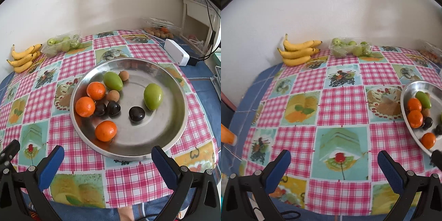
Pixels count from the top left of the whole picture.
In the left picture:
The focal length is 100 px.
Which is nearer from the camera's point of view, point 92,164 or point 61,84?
point 92,164

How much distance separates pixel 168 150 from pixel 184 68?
27.2 cm

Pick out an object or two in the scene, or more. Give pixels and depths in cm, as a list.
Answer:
- tray (172, 129): 16.7 cm

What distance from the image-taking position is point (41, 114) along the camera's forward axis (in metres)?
0.237

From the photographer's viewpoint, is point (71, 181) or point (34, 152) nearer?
point (71, 181)

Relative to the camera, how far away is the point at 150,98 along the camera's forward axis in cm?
18.4

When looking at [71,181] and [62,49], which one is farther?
[62,49]

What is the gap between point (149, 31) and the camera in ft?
1.216

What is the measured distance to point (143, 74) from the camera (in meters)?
0.247

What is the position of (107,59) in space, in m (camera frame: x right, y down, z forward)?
(-0.007, -0.160, 0.301)

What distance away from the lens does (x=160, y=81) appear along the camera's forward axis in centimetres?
22.6

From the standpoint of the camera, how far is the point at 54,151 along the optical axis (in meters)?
0.085

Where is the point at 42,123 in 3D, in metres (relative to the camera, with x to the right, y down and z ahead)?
(-0.172, 0.031, 0.224)

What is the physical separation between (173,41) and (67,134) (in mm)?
442

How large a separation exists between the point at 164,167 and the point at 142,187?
0.332 ft

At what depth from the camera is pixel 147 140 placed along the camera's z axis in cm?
17.7

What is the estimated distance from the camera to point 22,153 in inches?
7.35

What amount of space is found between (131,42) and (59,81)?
0.988 ft
